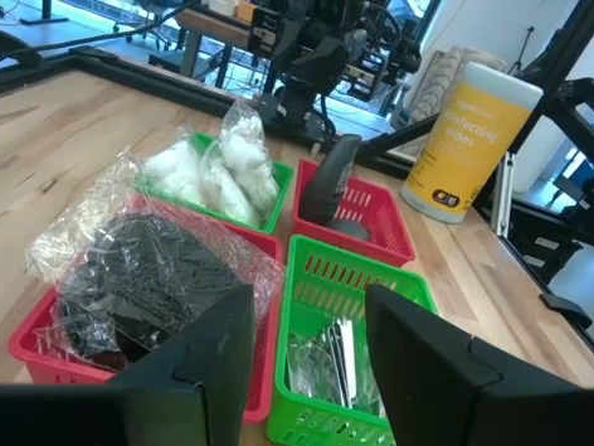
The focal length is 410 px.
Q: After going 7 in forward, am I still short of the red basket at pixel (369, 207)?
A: Yes.
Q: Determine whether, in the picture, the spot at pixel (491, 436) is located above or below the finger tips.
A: Below.
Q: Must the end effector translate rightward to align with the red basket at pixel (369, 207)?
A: Yes.
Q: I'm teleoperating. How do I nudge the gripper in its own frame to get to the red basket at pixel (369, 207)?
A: 3.7 in right / 3.2 in down / 14.3 in forward.
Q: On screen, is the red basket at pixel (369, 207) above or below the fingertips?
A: Above.
